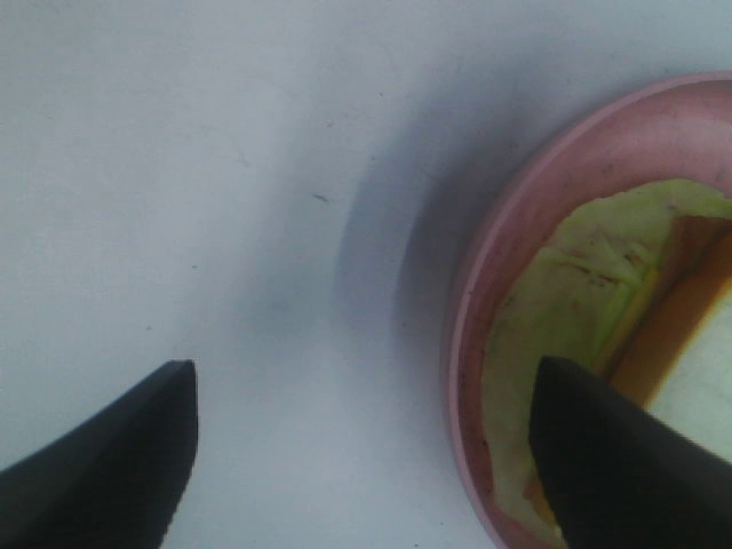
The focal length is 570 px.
hand move to the plate at (503, 240) (centimetres; positive means right and down and forward) ... [5.3, -0.1, 9.6]
